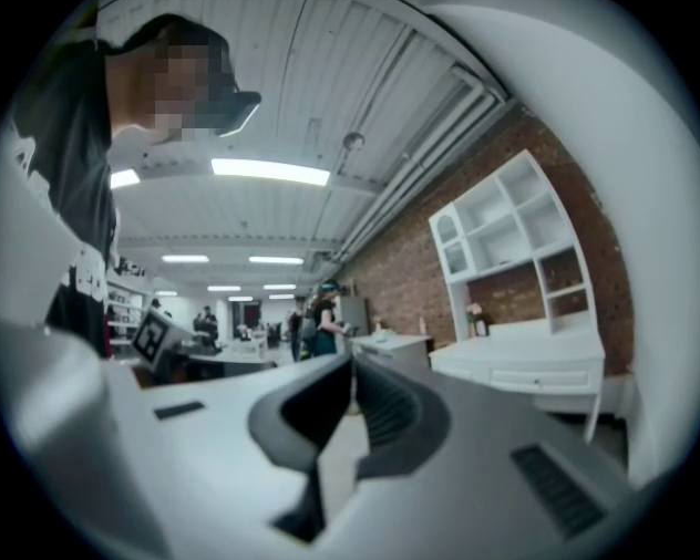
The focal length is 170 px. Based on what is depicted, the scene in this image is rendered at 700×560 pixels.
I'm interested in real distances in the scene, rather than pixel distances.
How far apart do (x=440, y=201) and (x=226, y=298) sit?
212.48 inches

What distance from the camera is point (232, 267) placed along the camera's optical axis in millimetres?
3992

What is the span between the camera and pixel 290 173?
1.41 m

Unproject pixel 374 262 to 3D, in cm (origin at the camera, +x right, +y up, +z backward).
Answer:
(44.5, 30.7, -289.2)

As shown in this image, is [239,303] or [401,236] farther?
[239,303]

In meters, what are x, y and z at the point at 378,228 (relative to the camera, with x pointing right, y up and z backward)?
(0.467, 0.860, -2.632)

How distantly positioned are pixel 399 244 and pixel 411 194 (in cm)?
71.3

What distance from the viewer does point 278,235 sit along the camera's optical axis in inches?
120.64

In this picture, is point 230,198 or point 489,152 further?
point 230,198

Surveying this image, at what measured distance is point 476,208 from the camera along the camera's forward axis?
115.4 centimetres

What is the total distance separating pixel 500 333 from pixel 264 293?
5.00 m

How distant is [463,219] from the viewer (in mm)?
1131

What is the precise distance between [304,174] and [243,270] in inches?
145.11

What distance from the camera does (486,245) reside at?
1.11 meters

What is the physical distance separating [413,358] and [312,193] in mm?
2481

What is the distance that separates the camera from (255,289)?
14.388 feet

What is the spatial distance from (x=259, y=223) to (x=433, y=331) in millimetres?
3128

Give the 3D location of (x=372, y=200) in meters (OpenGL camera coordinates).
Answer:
(0.356, 1.274, -2.458)

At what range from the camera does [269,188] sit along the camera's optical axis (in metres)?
1.93

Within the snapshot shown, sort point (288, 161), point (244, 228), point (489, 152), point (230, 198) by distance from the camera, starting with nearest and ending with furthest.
point (489, 152) < point (288, 161) < point (230, 198) < point (244, 228)

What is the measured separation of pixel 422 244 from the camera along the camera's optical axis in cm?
187.2

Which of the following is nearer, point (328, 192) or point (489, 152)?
point (489, 152)

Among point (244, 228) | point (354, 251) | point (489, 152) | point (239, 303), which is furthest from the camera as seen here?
point (239, 303)
